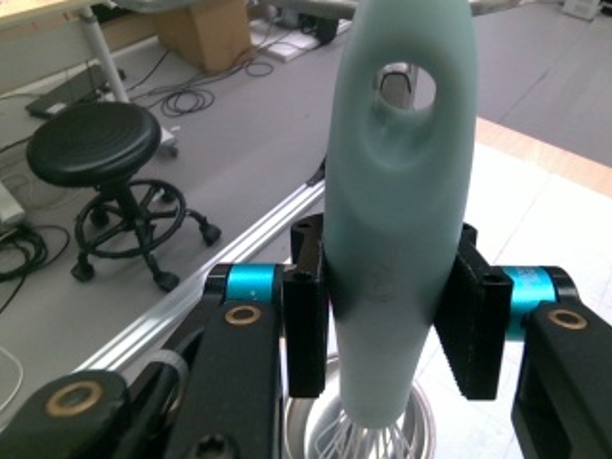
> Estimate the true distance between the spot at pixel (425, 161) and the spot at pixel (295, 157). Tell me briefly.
About 161.3 centimeters.
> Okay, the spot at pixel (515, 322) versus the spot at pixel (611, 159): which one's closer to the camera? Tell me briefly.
I'd say the spot at pixel (515, 322).
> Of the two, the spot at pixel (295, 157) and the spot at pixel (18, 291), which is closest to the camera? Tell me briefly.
The spot at pixel (18, 291) is in front.
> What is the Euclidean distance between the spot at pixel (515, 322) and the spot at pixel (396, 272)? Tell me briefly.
Close to 2.5 centimeters.
